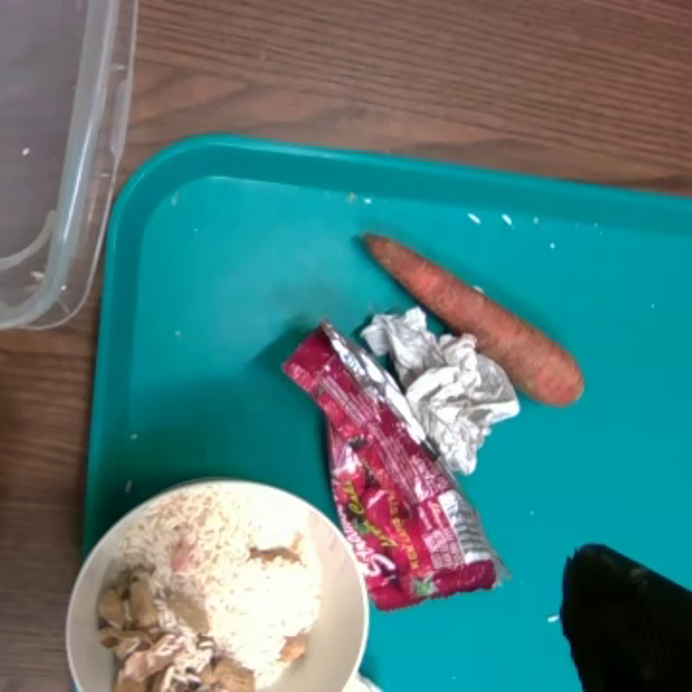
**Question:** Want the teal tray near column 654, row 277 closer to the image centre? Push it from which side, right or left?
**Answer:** Right

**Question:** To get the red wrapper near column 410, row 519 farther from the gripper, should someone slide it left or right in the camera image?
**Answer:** Right

